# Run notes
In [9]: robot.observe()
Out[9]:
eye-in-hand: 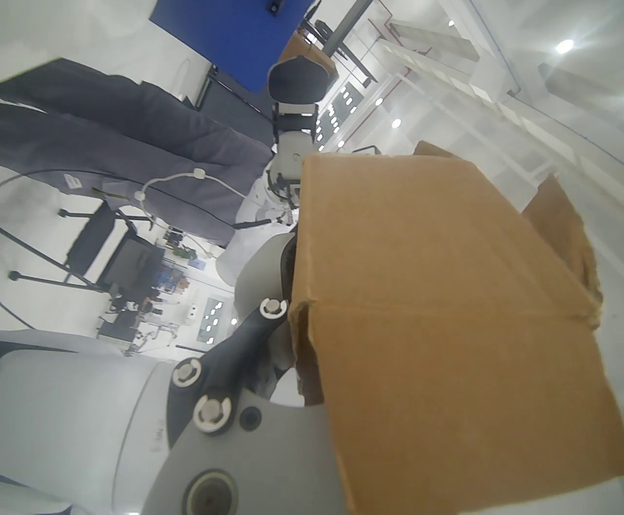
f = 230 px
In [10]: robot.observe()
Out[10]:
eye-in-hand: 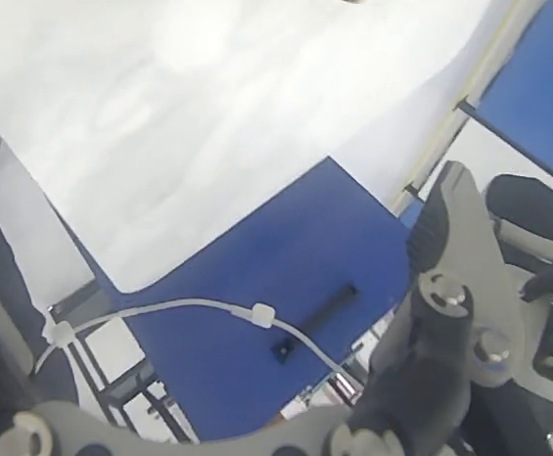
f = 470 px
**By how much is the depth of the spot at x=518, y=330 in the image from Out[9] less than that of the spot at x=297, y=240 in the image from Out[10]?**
24.9 inches

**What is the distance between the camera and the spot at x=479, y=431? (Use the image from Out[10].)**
approximately 3.7 inches

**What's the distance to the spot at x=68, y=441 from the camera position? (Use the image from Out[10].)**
approximately 2.5 inches

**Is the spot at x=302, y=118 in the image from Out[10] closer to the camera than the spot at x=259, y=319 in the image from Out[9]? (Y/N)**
N

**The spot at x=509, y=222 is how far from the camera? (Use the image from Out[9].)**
approximately 3.4 inches

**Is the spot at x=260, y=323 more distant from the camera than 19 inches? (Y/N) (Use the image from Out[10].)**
Y

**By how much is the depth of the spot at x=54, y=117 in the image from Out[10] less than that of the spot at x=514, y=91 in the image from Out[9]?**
172.9 inches

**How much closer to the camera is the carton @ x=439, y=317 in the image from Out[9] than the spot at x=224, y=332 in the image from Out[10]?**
22.8 inches

